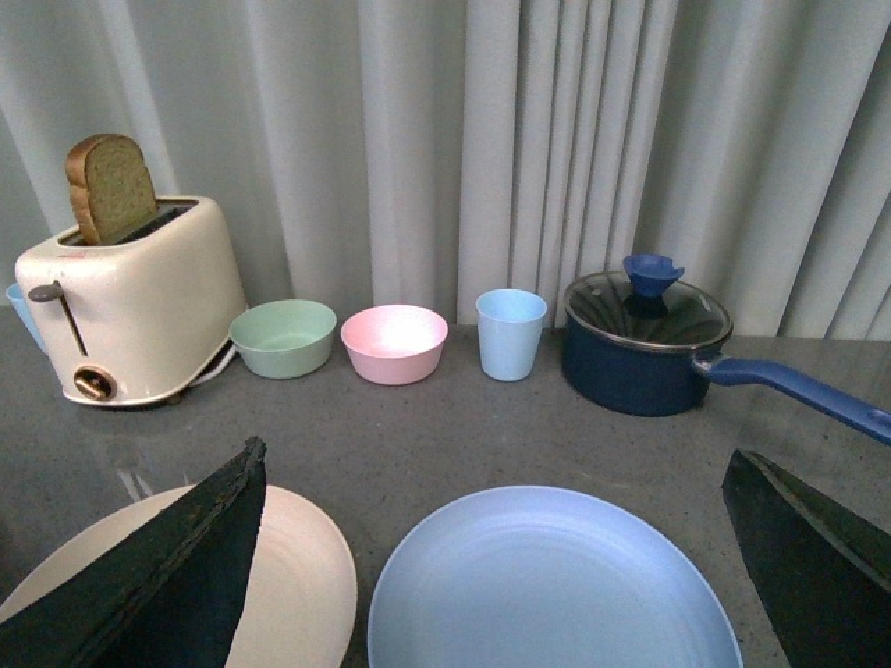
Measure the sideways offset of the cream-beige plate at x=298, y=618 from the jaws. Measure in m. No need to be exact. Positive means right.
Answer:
-0.11
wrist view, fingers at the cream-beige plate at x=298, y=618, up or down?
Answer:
down
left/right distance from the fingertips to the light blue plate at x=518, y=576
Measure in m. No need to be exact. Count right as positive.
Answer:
0.04
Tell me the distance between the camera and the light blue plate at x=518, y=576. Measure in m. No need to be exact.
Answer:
0.39
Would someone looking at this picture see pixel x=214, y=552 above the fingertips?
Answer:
no
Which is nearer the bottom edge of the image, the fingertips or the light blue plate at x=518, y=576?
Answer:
the light blue plate at x=518, y=576
